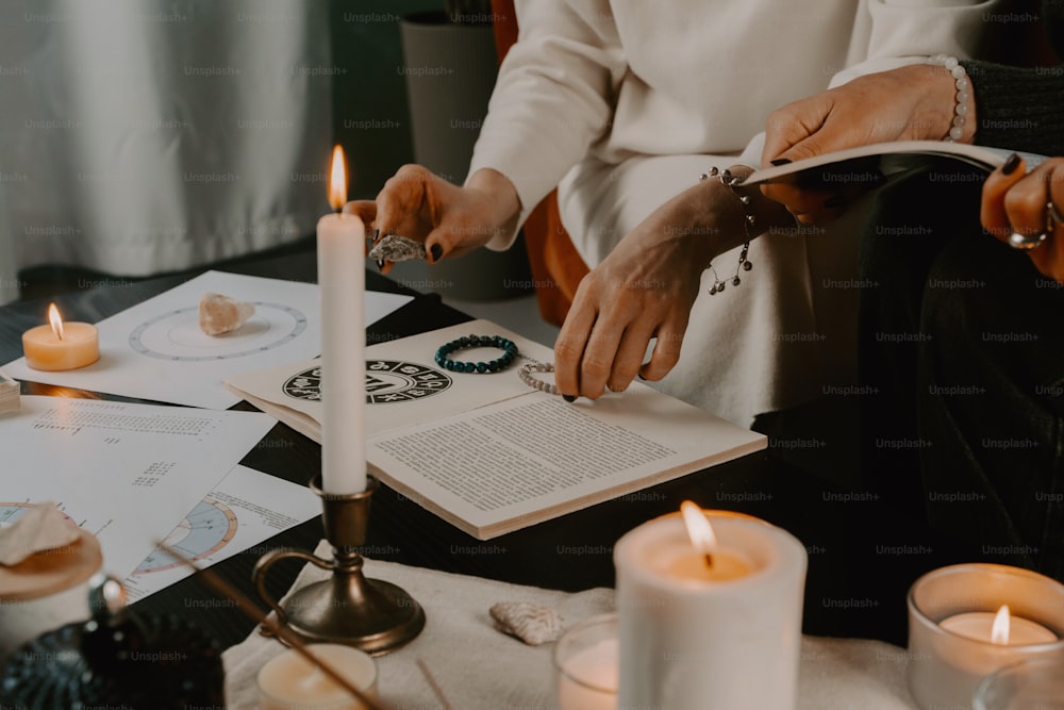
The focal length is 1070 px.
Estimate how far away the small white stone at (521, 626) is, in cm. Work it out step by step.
Opposite edges: (488, 611), (561, 631)
Real size ≈ 4.1 cm
Apparent size = √((561 − 488)² + (631 − 611)²) = 76 px
Distance = focal length × real size / apparent size = 1070 × 4.1 / 76 = 57.7 cm
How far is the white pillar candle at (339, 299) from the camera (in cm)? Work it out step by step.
Opposite edges: (339, 145), (343, 496)
Real size ≈ 16.3 cm
Apparent size = √((343 − 339)² + (496 − 145)²) = 351 px
Distance = focal length × real size / apparent size = 1070 × 16.3 / 351 = 49.7 cm
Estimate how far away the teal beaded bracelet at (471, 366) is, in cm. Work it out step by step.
Opposite edges: (436, 351), (519, 356)
Real size ≈ 7.8 cm
Apparent size = √((519 − 436)² + (356 − 351)²) = 83 px
Distance = focal length × real size / apparent size = 1070 × 7.8 / 83 = 100.6 cm
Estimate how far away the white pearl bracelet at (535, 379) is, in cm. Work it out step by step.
Opposite edges: (520, 367), (561, 395)
Real size ≈ 4.5 cm
Apparent size = √((561 − 520)² + (395 − 367)²) = 50 px
Distance = focal length × real size / apparent size = 1070 × 4.5 / 50 = 96.3 cm
